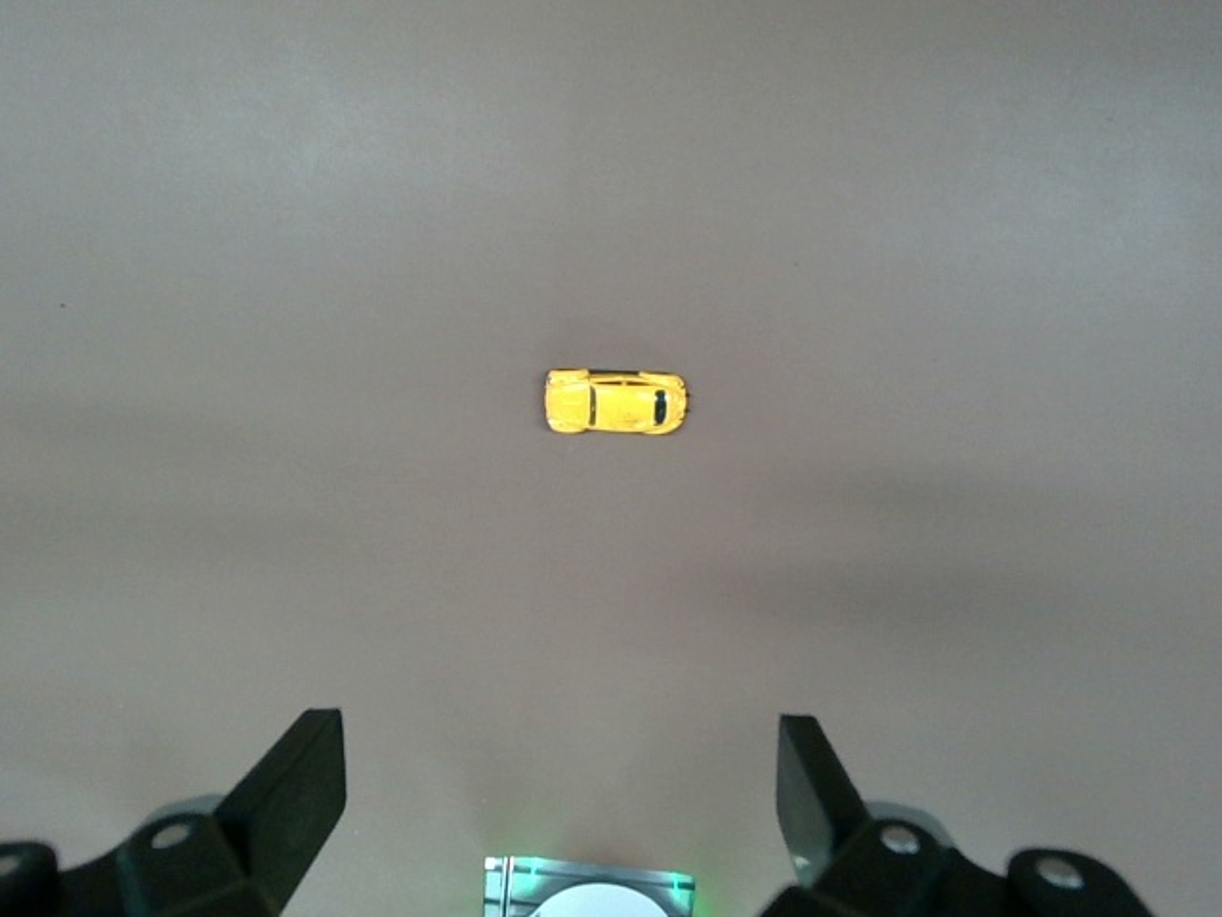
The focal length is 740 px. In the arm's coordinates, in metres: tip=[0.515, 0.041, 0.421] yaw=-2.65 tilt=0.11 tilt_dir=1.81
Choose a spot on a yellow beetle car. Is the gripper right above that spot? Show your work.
Yellow beetle car: pixel (583, 400)
Going straight down, the gripper lands at: (610, 423)
Error right in the picture ≈ -0.019 m
Error up in the picture ≈ 0.017 m
Picture right, in the arm's axes = (cos(yaw), sin(yaw)) = (cos(-2.65), sin(-2.65)) = (-0.882, -0.472)
Picture up, in the arm's axes = (-sin(yaw), cos(yaw)) = (0.472, -0.882)
Move = error right × picture right + error up × picture up = -0.019 × (-0.882, -0.472) + 0.017 × (0.472, -0.882) = (0.025, -0.006) m
Target = tip + move = (0.515, 0.041) + (0.025, -0.006) = (0.540, 0.035) m
Length of the move = √(0.025² + (-0.006)²) = 0.026 m
Lined up (within 0.02 m)? 0.026 ≥ 0.02, so no
